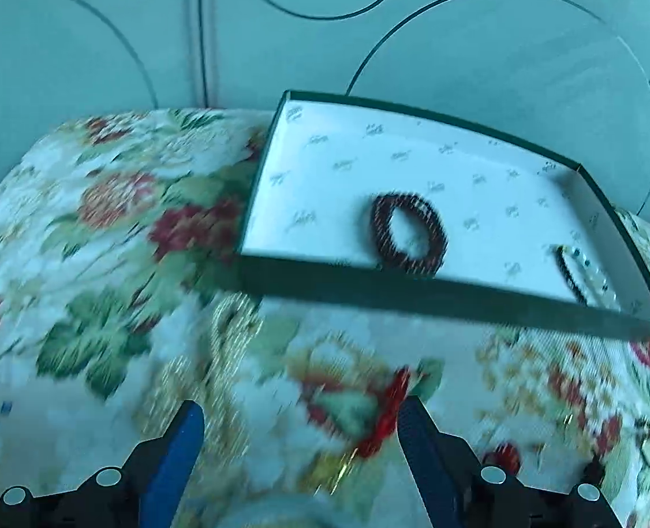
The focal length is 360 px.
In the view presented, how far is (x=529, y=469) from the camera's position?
0.14 metres

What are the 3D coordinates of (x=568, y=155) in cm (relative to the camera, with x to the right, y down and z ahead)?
(32.1, -15.5, 37.2)

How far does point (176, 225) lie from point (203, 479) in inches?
6.18

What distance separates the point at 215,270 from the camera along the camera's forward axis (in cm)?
19.6

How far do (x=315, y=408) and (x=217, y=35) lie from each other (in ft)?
1.21

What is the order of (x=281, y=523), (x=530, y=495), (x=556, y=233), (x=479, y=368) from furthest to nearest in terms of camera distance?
(x=556, y=233), (x=479, y=368), (x=281, y=523), (x=530, y=495)

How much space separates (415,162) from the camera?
0.30 metres

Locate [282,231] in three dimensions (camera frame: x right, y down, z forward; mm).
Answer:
(-26, -21, 220)

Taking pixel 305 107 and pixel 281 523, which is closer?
pixel 281 523

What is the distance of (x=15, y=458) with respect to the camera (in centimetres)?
10.5

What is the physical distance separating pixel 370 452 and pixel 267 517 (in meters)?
0.05

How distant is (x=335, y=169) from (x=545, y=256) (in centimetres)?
18.2

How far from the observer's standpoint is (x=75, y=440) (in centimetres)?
12.1

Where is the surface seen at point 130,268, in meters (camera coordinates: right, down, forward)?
(-0.116, 0.000, 0.190)

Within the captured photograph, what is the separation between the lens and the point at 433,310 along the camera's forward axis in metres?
0.19

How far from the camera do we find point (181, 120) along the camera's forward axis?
317 mm

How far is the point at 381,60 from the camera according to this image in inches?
12.99

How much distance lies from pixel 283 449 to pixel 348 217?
0.15 meters

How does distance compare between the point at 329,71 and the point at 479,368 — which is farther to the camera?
the point at 329,71

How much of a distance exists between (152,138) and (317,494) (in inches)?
12.56

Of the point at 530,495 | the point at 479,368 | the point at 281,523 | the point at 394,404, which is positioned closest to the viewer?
the point at 530,495

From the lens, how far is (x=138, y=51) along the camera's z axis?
314 millimetres

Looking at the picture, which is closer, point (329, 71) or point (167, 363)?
point (167, 363)
